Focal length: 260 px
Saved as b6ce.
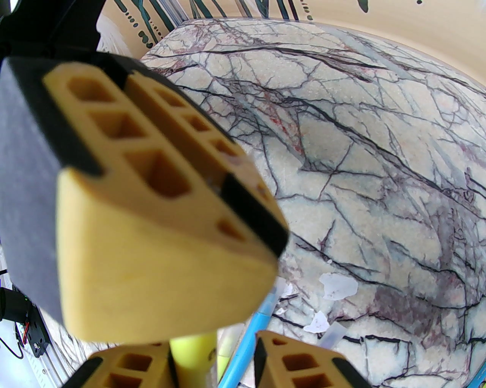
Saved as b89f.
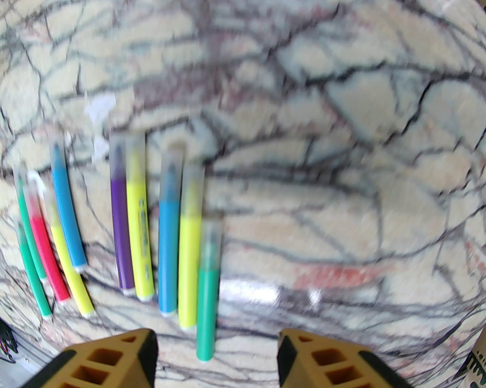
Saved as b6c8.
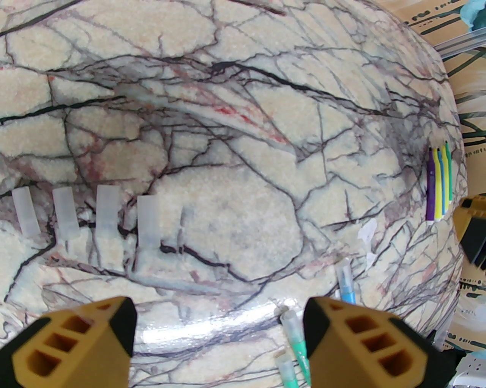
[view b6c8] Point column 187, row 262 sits 18.1 cm from the camera.
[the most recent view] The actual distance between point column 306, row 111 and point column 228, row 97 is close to 7.7 cm.
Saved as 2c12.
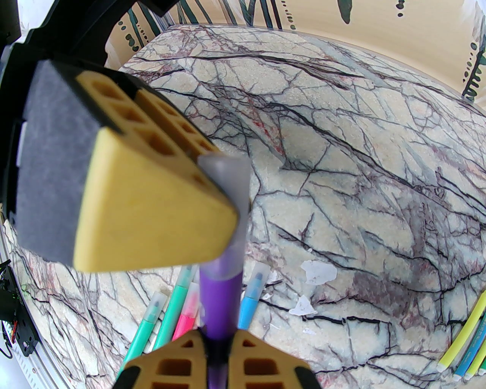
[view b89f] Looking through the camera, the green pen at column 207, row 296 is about 18.6 cm away.
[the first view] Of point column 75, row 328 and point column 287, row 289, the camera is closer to point column 75, row 328.
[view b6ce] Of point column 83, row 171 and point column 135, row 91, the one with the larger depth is point column 135, row 91.
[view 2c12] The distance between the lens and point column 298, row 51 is 37.0 cm.
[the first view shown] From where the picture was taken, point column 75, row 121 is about 3.2 cm away.
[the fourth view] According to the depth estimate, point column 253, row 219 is 26.6 cm from the camera.
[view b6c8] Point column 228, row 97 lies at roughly 19.5 cm from the camera.
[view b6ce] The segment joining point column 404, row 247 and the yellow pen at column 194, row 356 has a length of 20.6 cm.
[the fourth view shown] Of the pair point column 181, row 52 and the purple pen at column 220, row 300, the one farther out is point column 181, row 52.
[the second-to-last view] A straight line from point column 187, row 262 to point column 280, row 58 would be 19.7 cm long.
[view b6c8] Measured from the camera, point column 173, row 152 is 18.1 cm away.
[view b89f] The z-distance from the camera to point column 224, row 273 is 19.0 cm.
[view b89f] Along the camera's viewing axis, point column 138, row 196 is 18.4 cm out.
